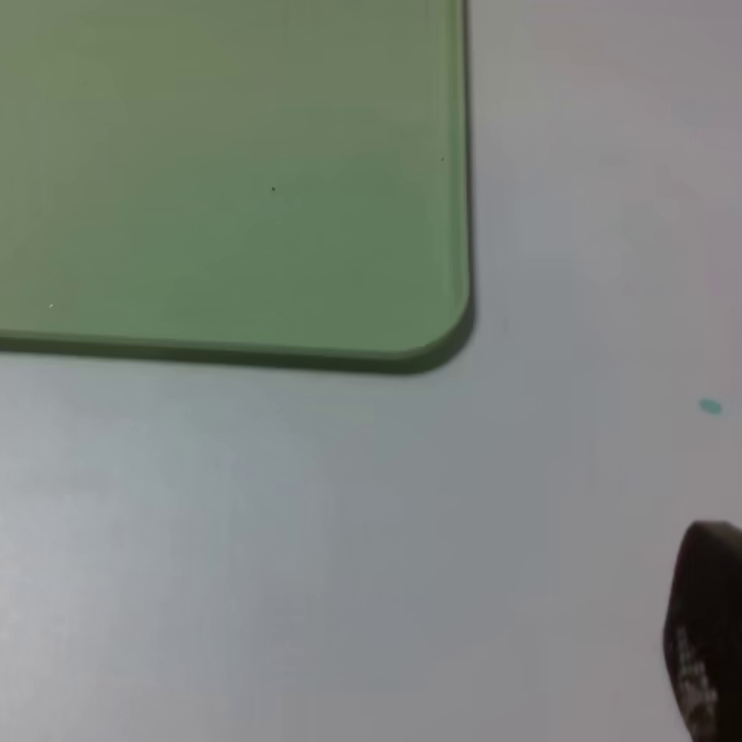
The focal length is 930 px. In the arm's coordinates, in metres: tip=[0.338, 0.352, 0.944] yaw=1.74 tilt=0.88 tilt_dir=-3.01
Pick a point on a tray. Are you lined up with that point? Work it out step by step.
Tray: at (211, 178)
Going straight down, the gripper lands: below the image
Error right in the image ≈ -0.025 m
Error up in the image ≈ 0.239 m
Image right, in the arm's axes = (cos(yaw), sin(yaw)) = (cos(1.74), sin(1.74)) = (-0.168, 0.986)
Image up, in the arm's axes = (-sin(yaw), cos(yaw)) = (-0.986, -0.168)
Move = error right × image right + error up × image up = -0.025 × (-0.168, 0.986) + 0.239 × (-0.986, -0.168) = (-0.231, -0.065) m
New position = tip + move = (0.338, 0.352) + (-0.231, -0.065) = (0.107, 0.287) m
Length of the move = √((-0.231)² + (-0.065)²) = 0.240 m
Lined up (within 0.02 m)? 0.240 ≥ 0.02, so no
